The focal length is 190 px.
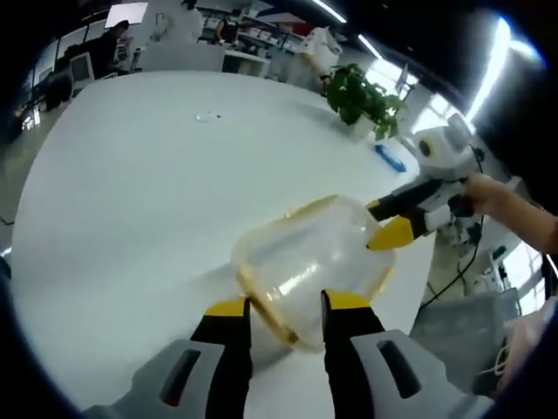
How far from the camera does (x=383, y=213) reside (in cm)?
22.5

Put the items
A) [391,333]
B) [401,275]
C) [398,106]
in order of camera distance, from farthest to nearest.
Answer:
[398,106]
[401,275]
[391,333]

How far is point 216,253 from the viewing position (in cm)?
19.0

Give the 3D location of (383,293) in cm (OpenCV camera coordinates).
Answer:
(15.5, 13.3, 24.1)

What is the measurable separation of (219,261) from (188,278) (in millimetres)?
40

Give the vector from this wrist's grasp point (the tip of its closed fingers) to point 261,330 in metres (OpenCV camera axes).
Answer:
(-0.020, 0.069, 0.030)

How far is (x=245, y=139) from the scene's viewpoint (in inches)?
14.16

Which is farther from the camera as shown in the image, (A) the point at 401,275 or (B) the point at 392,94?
(B) the point at 392,94

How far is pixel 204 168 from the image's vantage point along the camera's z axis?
0.26 meters

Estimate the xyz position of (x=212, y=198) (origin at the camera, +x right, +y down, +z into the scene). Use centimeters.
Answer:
(-9.7, -1.5, 23.4)

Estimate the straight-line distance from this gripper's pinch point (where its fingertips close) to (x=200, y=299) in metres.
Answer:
0.09

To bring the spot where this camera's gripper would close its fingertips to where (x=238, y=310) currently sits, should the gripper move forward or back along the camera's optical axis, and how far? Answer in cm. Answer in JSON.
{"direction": "back", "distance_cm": 3.6}

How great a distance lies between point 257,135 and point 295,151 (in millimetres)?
92

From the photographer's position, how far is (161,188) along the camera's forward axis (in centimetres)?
20.9

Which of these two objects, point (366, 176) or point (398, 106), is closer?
point (366, 176)

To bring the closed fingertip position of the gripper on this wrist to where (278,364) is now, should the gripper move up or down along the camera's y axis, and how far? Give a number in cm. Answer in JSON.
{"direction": "down", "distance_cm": 10.2}

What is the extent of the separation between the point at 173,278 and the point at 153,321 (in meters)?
0.05

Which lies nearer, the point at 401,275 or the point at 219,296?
the point at 219,296

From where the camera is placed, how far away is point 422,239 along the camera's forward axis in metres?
0.41

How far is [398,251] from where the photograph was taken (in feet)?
1.07

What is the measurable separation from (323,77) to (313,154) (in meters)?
1.11

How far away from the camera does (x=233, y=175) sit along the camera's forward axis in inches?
10.93

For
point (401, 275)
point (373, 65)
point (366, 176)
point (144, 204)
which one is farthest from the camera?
point (373, 65)

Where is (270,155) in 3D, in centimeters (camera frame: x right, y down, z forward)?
(-2.8, -10.6, 35.4)

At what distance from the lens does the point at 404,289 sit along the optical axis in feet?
0.87

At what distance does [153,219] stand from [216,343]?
181mm

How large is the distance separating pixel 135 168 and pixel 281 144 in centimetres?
30.5
